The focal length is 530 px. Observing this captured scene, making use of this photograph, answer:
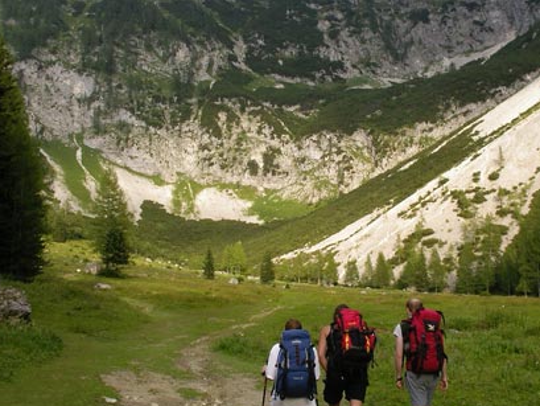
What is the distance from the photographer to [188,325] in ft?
151

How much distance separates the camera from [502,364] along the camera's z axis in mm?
22754

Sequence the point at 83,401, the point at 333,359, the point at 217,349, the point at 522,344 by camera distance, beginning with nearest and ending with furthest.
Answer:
1. the point at 333,359
2. the point at 83,401
3. the point at 522,344
4. the point at 217,349

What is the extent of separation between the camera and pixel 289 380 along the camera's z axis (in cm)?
1106

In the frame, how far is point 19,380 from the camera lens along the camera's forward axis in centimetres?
1893

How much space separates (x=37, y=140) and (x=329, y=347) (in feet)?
159

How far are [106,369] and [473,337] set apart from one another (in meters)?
20.4

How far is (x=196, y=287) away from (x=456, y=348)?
179ft

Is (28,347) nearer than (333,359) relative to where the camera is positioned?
No

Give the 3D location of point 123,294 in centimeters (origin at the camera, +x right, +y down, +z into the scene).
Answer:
(-1696, 1057, 6161)

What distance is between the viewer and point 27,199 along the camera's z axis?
46.3m

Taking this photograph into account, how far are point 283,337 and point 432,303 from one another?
57.3 metres

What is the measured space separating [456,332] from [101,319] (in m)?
26.6

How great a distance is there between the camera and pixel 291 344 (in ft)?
37.3

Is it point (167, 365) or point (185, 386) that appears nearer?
point (185, 386)

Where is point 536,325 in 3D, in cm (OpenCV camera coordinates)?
(1679, 774, 3321)

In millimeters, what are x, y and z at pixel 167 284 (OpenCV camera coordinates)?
(-14384, 11473, 74354)

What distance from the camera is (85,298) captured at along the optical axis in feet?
154

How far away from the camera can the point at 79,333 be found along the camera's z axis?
36028 mm

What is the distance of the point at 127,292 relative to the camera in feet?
206

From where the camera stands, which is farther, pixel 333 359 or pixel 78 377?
pixel 78 377

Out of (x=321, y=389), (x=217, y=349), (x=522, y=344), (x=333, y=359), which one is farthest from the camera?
(x=217, y=349)

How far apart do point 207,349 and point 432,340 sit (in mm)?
23106
